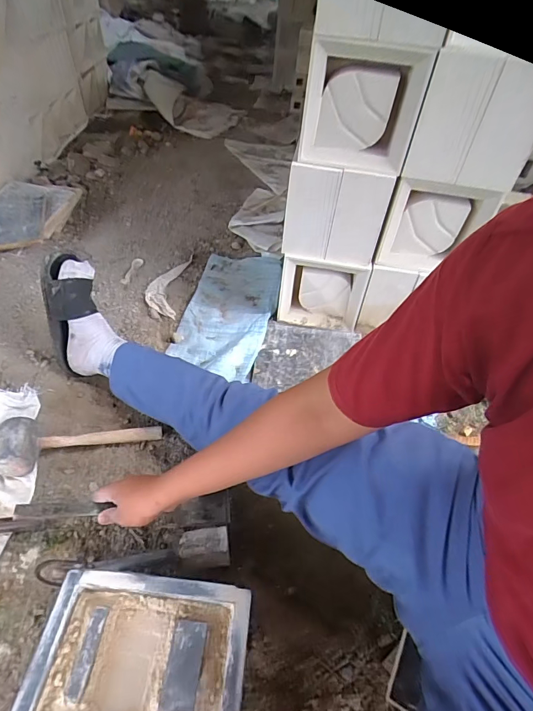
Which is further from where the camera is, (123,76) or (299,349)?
(123,76)

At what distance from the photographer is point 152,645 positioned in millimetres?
497

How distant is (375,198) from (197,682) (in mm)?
870

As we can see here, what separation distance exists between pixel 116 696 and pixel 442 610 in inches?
14.86

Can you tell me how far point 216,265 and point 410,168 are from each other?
0.65 metres

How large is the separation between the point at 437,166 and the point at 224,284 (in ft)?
2.11

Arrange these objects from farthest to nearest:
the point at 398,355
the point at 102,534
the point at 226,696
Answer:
1. the point at 102,534
2. the point at 226,696
3. the point at 398,355

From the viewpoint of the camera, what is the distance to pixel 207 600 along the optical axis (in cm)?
52.2

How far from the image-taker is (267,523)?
2.411 ft

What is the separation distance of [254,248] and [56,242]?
0.63 metres

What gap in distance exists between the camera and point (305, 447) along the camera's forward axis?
0.49 metres

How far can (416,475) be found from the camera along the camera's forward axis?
1.696 ft

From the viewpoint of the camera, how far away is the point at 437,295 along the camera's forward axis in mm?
310

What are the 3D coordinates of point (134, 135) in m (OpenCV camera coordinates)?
(-0.631, -1.054, 1.941)

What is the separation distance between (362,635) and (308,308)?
2.364 feet

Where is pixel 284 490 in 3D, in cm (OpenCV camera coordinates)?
(2.6, 19.9, 59.7)

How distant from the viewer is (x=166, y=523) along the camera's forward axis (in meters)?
0.71

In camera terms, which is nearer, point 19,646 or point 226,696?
point 226,696

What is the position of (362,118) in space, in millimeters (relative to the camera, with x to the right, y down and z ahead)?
(187, -462, 791)

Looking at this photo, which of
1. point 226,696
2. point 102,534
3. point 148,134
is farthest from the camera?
point 148,134

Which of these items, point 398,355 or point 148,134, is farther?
point 148,134

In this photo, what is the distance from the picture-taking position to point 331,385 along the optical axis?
436 millimetres

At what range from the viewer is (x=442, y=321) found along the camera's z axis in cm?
30.6
